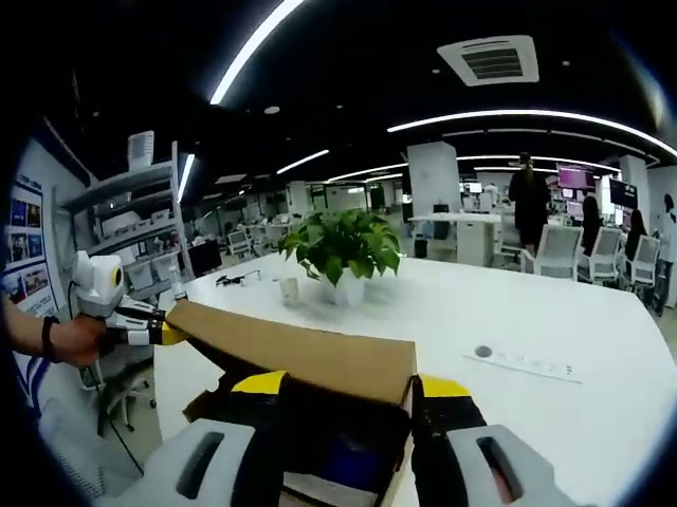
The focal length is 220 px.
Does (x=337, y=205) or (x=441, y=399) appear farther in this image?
(x=337, y=205)

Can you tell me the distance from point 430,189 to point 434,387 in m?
5.708

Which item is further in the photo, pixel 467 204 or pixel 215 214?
pixel 215 214

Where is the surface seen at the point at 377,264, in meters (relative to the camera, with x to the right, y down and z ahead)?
(0.086, -0.022, 0.673)

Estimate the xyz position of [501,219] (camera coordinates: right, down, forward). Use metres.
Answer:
(1.974, -0.682, 2.345)

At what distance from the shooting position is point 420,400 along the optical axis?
0.084 meters

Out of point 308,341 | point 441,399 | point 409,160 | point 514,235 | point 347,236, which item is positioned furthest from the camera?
point 409,160

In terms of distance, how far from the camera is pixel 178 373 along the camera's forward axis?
404 mm

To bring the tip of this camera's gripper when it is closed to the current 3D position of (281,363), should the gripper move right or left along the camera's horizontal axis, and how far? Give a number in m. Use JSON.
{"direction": "left", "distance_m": 0.050}

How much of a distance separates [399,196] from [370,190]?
76.6cm

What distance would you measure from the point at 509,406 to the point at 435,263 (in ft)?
2.722

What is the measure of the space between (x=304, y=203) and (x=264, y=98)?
3.500 m

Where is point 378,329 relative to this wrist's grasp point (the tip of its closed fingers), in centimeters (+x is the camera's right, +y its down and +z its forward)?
(6.4, 9.0, 42.8)

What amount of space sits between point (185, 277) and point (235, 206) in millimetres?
4400

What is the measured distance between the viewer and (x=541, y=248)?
1327 millimetres

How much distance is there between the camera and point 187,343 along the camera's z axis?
1.771ft

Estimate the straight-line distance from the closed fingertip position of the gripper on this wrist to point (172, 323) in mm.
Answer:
236

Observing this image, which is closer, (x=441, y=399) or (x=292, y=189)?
(x=441, y=399)

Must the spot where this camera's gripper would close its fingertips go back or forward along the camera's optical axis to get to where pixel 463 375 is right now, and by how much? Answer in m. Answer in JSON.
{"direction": "forward", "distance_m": 0.219}

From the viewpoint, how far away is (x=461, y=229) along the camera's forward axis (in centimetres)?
276.1

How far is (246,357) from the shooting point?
129 millimetres

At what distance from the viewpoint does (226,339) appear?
0.152 metres

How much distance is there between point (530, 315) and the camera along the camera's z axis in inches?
18.24

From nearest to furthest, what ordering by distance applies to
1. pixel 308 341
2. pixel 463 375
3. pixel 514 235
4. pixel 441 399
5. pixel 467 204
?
pixel 441 399
pixel 308 341
pixel 463 375
pixel 514 235
pixel 467 204

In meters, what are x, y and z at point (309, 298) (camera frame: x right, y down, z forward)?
(-0.141, 0.096, 0.797)

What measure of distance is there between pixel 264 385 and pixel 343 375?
0.133 feet

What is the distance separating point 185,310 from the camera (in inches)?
8.71
